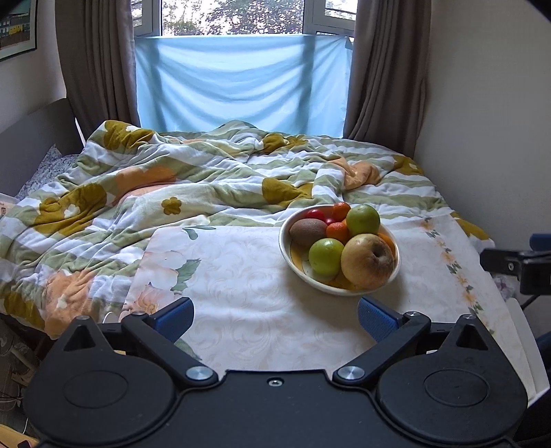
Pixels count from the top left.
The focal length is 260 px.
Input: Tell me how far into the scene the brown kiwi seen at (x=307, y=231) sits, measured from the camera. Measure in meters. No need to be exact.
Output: 0.40
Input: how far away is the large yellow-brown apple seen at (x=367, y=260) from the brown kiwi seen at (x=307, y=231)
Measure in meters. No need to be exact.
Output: 0.13
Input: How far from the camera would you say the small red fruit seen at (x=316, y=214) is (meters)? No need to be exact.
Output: 0.44
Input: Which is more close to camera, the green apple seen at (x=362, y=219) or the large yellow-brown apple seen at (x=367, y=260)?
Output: large yellow-brown apple
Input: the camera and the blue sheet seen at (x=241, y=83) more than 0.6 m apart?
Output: yes
